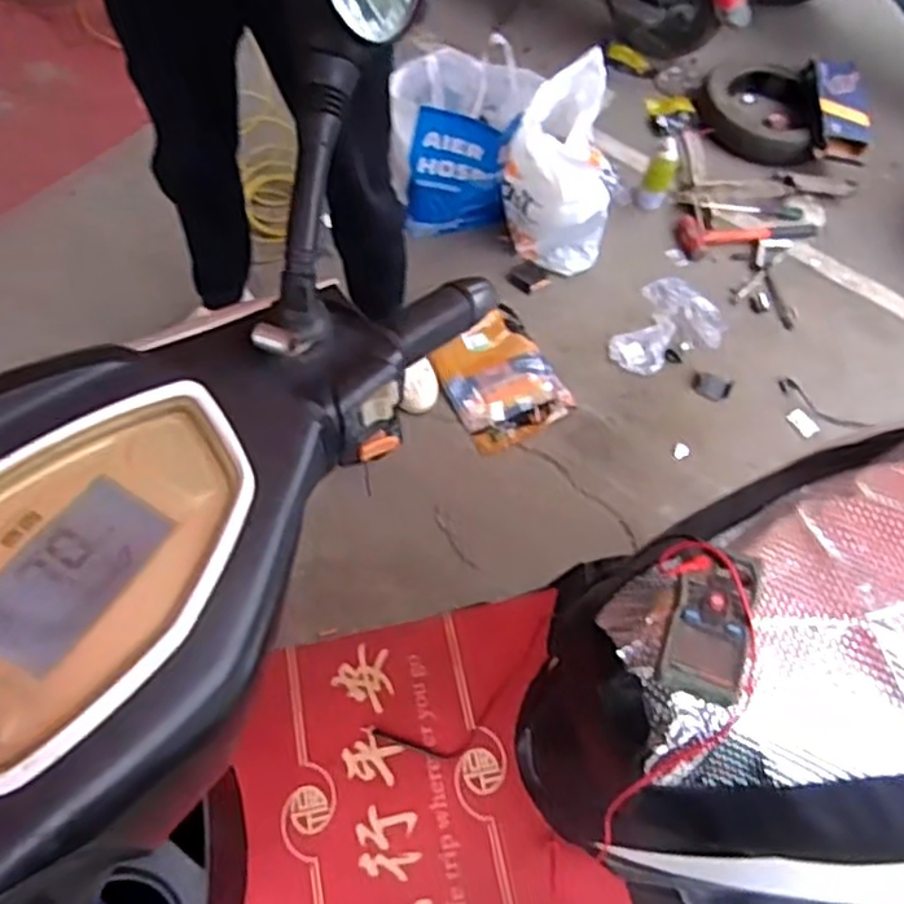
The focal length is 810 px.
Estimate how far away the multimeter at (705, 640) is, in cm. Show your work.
Edge pixels: (709, 552), (694, 697)
Physical size: about 10.8 cm
Size in pixels = sqrt((709 - 694)^2 + (697 - 552)^2) = 146 px
Depth = focal length * physical size / size in pixels = 810 * 10.8 / 146 = 59.9 cm
